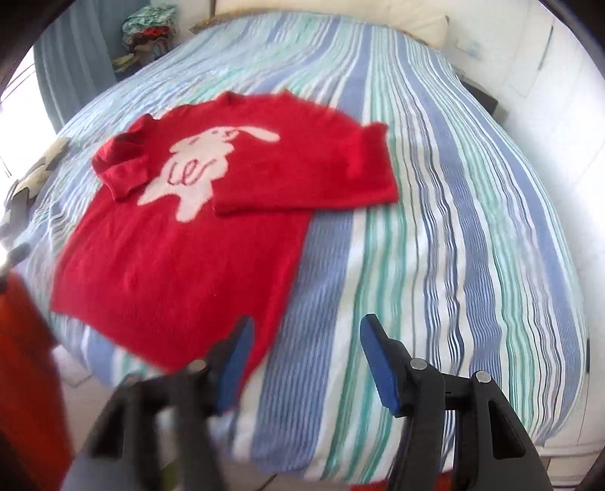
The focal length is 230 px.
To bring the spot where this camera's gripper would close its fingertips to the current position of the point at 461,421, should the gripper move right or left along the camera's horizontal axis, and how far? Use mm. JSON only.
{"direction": "right", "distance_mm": 55}

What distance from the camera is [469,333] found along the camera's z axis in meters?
0.20

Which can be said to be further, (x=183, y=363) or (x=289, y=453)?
(x=183, y=363)

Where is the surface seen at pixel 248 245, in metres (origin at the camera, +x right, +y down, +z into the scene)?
(-0.057, -0.016, 0.231)

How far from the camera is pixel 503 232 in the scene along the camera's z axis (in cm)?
26.9

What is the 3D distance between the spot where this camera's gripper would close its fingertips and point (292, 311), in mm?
78

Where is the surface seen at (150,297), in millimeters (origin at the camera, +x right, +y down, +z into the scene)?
(-155, 37, 195)

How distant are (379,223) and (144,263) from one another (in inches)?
10.62

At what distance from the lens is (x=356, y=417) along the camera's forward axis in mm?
160

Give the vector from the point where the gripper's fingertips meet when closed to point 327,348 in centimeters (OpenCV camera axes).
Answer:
(1.8, 3.8, 6.2)

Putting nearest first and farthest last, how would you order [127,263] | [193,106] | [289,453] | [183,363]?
[289,453]
[183,363]
[127,263]
[193,106]

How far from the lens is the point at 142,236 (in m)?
0.23

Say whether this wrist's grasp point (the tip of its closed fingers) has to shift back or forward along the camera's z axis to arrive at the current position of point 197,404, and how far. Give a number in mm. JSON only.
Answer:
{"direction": "back", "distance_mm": 74}

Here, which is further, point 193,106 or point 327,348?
point 193,106

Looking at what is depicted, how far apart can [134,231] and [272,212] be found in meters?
0.18

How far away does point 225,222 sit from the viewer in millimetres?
243

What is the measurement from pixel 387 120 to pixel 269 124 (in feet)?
0.74

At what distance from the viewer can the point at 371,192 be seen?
27.2 cm

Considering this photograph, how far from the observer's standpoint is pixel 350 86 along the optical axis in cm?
44.6

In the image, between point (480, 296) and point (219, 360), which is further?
point (480, 296)

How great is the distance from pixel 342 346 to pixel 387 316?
0.172 ft

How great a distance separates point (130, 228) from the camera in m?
0.23

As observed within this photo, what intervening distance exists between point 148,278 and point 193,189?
0.423 feet

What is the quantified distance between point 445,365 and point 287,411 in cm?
15.4

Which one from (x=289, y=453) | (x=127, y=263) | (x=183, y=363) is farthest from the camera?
(x=127, y=263)

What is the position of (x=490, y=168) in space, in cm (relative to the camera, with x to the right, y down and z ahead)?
(37.6, -18.9, 33.8)

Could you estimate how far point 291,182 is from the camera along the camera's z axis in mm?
272
